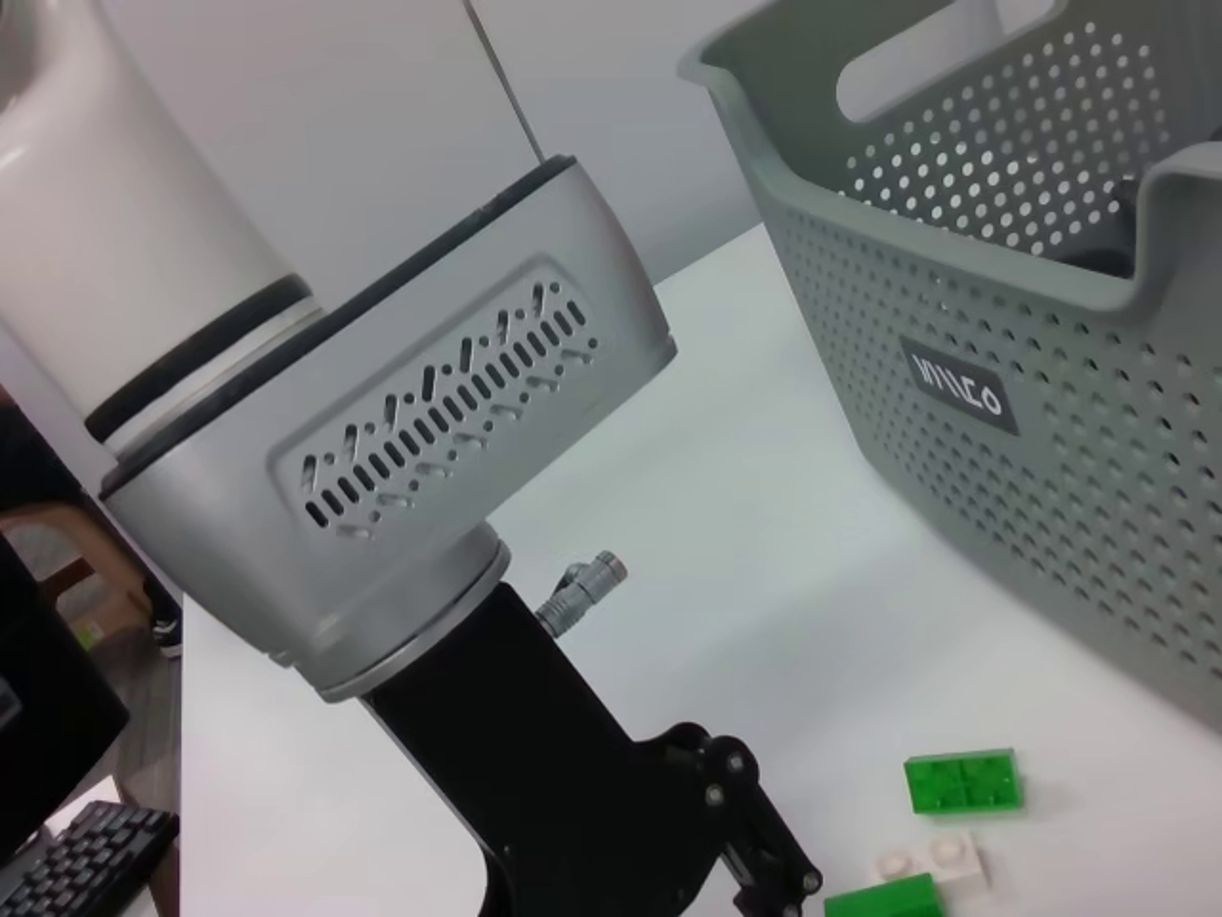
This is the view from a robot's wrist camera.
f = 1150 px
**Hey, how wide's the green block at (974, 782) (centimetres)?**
1.8 centimetres

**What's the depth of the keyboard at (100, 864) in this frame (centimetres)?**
85.4 centimetres

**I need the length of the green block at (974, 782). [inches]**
1.3 inches

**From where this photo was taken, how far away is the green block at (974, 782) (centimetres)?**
35.2 centimetres

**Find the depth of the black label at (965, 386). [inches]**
13.8 inches

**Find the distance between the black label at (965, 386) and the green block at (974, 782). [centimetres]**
12.0 centimetres

